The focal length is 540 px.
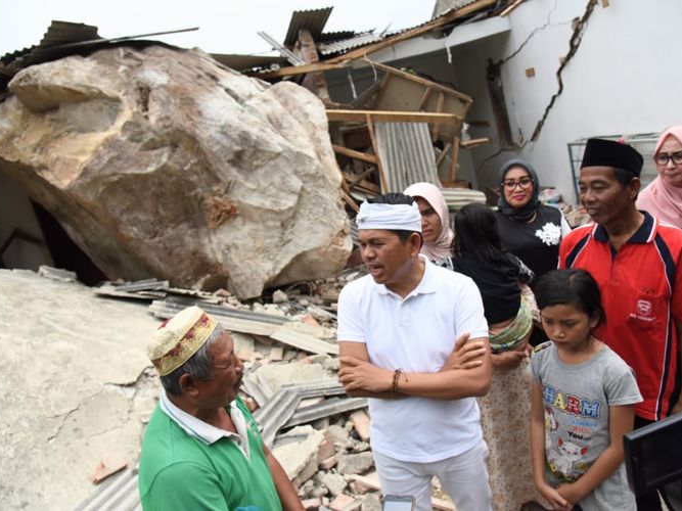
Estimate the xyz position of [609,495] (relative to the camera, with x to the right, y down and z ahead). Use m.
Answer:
(1.11, 0.99, 2.18)

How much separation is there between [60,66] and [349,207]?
4448mm

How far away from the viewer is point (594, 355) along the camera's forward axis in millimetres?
2181

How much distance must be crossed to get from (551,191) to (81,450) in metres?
9.86

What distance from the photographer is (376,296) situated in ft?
7.39

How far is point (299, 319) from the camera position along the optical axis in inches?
235

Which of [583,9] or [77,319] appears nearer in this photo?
[77,319]

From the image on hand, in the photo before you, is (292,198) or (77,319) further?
(292,198)

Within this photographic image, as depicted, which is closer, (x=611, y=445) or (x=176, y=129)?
(x=611, y=445)

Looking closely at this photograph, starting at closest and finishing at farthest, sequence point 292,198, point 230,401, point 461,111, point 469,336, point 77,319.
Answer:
point 230,401 < point 469,336 < point 77,319 < point 292,198 < point 461,111

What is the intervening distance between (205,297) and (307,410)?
90.1 inches

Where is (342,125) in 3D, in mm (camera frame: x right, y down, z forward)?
(21, -2378, 9783)

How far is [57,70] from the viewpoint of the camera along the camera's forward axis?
6016 millimetres

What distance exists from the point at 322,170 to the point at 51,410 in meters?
4.27

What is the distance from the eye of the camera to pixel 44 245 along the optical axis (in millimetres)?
9769

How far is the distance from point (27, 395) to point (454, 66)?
12.9 metres

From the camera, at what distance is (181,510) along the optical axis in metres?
1.47

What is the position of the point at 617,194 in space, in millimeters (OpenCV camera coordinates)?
(1197, -264, 2298)

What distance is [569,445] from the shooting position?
224cm

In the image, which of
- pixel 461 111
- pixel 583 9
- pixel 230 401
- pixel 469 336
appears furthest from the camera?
pixel 461 111

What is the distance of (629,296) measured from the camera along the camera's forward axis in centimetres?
227

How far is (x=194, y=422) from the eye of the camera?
1628 mm

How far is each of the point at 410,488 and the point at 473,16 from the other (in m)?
11.0
